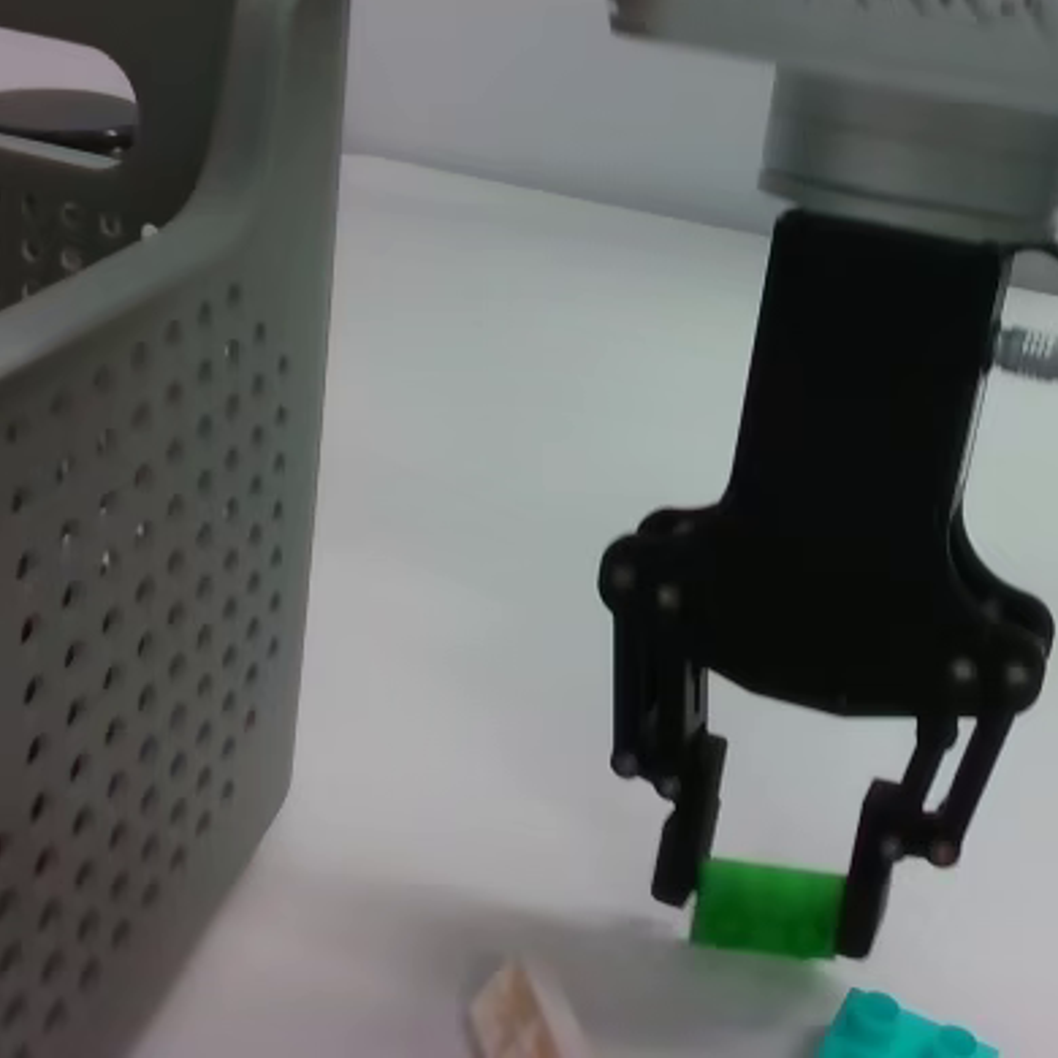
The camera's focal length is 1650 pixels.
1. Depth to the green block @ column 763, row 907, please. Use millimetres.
I'd say 342 millimetres.
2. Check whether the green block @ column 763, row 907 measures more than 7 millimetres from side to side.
Yep.
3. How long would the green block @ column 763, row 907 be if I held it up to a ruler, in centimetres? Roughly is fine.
Around 3 centimetres, longest side.
